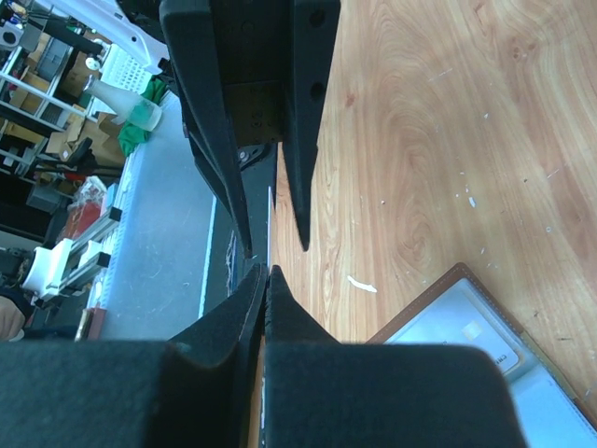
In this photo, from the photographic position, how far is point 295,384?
3.2cm

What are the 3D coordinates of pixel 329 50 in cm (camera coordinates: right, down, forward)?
(1.4, -8.0, 18.5)

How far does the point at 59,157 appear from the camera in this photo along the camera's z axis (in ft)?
13.372

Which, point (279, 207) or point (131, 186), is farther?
point (131, 186)

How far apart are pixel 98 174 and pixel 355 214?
362.0cm

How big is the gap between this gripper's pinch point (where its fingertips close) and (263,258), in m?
0.297

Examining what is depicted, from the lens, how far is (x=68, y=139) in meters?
3.918

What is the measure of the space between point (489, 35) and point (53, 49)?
4.691 meters

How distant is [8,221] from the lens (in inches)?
151.31

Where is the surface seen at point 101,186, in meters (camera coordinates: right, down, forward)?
(-1.780, -0.341, 3.536)

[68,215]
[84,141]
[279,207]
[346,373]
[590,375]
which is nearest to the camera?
[346,373]

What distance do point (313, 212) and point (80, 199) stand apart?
12.796 ft

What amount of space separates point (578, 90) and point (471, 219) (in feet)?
0.346

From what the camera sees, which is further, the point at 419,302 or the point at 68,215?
the point at 68,215

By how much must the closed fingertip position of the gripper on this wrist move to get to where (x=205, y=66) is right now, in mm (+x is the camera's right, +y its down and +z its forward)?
(-28, -86, 22)

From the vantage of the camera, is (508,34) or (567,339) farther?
(508,34)

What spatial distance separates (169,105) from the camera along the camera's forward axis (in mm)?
917

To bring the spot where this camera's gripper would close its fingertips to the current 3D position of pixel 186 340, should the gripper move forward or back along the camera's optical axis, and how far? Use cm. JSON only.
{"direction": "back", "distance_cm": 7.1}

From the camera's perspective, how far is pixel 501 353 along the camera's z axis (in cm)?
22.8

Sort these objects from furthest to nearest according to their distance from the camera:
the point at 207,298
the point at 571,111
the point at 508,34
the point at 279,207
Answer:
the point at 207,298 > the point at 279,207 > the point at 508,34 > the point at 571,111

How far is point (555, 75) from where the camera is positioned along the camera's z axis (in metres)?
0.280

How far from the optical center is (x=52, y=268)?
98.6cm

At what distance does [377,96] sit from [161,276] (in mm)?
410

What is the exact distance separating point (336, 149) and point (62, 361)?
404 millimetres

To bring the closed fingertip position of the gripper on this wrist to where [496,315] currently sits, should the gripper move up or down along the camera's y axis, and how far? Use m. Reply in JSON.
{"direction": "down", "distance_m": 0.035}

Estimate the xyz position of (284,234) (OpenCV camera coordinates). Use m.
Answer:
(-0.016, 0.012, 0.435)

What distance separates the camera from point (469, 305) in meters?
0.250
